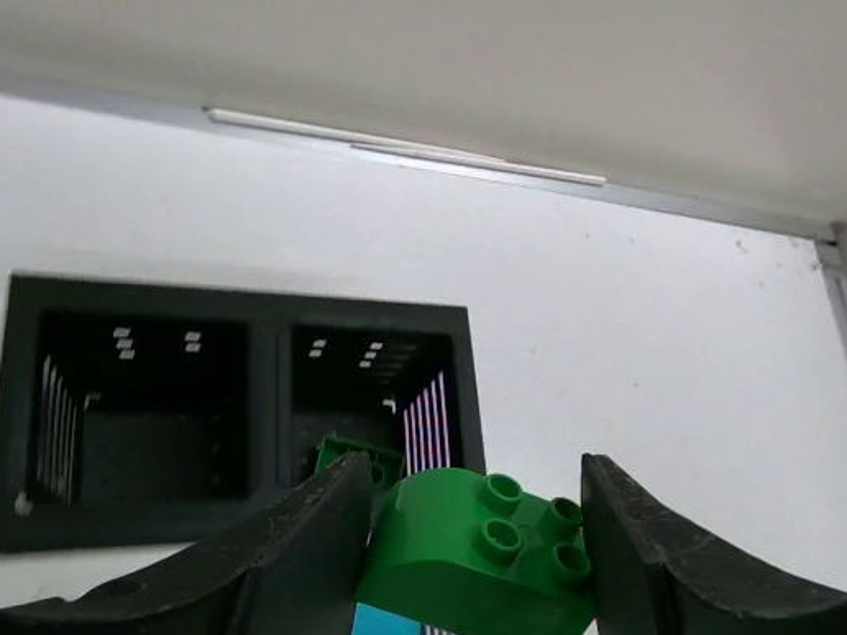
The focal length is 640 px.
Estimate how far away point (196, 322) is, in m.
0.266
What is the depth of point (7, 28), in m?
0.382
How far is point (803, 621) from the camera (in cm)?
4.3
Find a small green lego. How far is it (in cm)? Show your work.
Location: (481, 560)
Opposite edges: (380, 521), (591, 591)
Apparent span = sqrt((591 - 380)^2 + (591 - 521)^2) = 222 px
Real span: about 4.7 cm
Distance = focal length * real span / apparent span = 640 * 4.7 / 222 = 13.5 cm
